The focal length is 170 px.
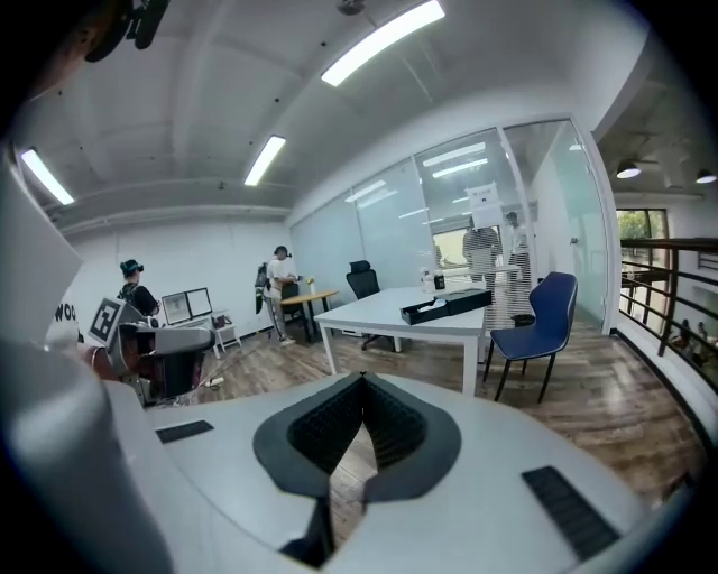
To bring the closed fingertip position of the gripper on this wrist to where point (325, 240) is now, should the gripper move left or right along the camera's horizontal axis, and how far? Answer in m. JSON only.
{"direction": "left", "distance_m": 0.652}

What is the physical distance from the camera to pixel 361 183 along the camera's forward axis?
237.6cm

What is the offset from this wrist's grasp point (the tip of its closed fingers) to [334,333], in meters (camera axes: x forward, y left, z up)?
(2.667, 0.430, -0.731)

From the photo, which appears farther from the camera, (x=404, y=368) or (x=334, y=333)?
(x=334, y=333)

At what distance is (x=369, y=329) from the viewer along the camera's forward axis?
2.735 ft

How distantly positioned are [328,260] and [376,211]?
4.345 feet

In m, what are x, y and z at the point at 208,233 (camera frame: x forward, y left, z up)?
(2.695, 3.121, 1.087)

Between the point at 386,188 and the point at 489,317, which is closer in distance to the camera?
the point at 489,317

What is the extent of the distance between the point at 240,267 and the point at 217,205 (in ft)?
4.392

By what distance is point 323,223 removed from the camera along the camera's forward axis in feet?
10.033

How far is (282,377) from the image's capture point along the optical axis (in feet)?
5.414

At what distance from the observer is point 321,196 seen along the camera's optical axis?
2945 mm

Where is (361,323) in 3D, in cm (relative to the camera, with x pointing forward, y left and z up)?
(85.5, -0.4, -18.7)

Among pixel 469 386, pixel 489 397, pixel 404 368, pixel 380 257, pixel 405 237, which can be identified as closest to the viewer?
pixel 469 386

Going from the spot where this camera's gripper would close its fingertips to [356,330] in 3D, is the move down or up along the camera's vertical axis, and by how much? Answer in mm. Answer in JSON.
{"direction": "down", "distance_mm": 183}

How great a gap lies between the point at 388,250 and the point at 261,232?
9.835 ft

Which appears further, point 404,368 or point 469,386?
point 404,368

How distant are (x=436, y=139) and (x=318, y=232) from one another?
2501mm

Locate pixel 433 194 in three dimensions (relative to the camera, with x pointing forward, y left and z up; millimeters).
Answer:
(1792, -865, 1103)

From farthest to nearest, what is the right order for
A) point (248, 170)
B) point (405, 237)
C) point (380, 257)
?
point (248, 170), point (380, 257), point (405, 237)

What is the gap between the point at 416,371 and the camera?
1.404 m

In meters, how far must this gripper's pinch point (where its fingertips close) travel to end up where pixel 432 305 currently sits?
0.778

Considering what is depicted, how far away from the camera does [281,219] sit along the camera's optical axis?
3796 millimetres

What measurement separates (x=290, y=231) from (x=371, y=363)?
11.721ft

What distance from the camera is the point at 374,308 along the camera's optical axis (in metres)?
1.089

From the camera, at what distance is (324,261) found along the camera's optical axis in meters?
3.223

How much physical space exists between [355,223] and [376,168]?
35.02 inches
